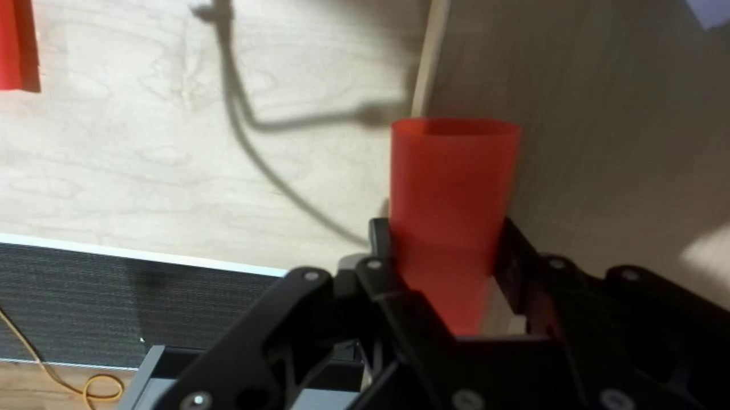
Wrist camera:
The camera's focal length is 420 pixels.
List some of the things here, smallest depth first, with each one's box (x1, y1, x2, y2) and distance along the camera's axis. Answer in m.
- red object: [390, 118, 520, 335], 0.139 m
- wooden stick: [411, 0, 451, 117], 0.147 m
- red object: [0, 0, 40, 92], 0.201 m

